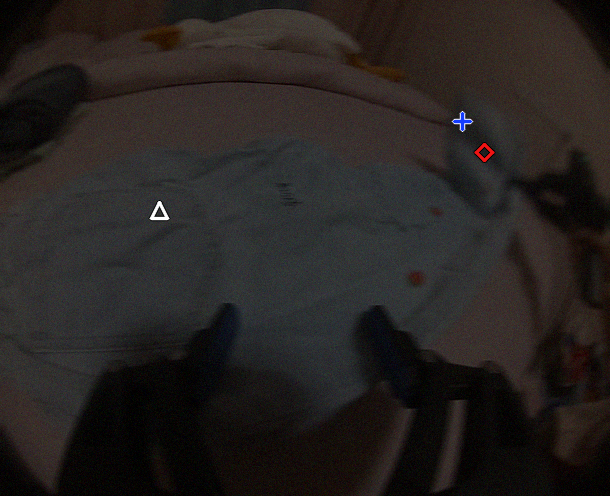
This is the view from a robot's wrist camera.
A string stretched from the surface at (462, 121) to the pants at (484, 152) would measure 5cm.
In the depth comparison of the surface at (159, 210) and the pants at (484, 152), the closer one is the surface at (159, 210).
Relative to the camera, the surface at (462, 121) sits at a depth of 24cm.
